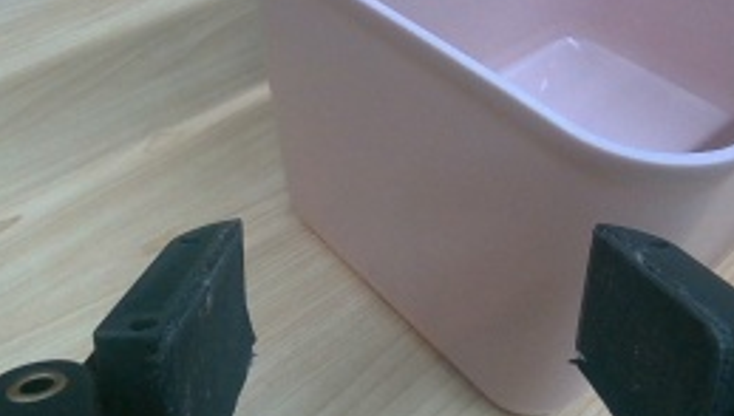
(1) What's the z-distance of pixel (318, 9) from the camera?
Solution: 6.6 inches.
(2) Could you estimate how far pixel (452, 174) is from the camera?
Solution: 6.1 inches.
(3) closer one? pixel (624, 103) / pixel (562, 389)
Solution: Pixel (562, 389).
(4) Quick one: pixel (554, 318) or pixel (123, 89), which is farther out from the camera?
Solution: Pixel (123, 89).
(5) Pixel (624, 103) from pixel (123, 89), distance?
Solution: 10.4 inches.
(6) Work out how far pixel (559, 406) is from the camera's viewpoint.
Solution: 7.8 inches.
